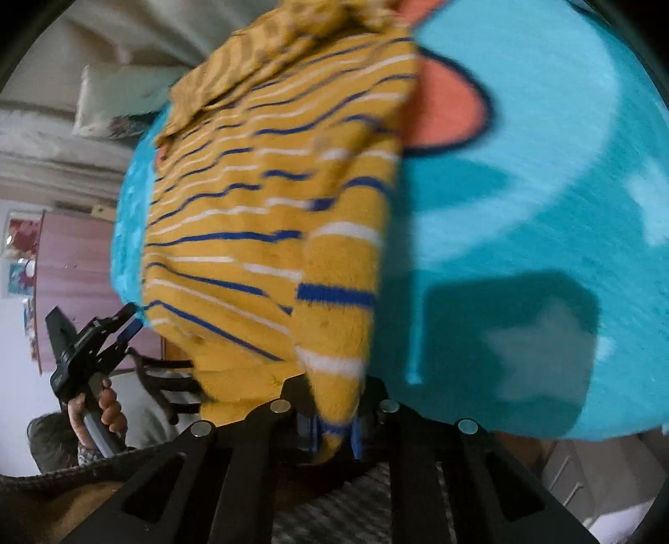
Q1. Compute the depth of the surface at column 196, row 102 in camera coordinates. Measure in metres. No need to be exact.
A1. 0.23 metres

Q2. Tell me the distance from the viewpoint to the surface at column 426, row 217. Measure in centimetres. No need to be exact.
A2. 12 centimetres

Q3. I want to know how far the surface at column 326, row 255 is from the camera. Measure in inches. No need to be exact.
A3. 4 inches

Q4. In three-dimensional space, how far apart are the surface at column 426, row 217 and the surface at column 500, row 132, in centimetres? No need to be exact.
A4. 7 centimetres

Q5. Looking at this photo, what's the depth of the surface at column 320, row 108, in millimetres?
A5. 143 millimetres

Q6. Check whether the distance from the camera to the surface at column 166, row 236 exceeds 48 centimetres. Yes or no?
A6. No

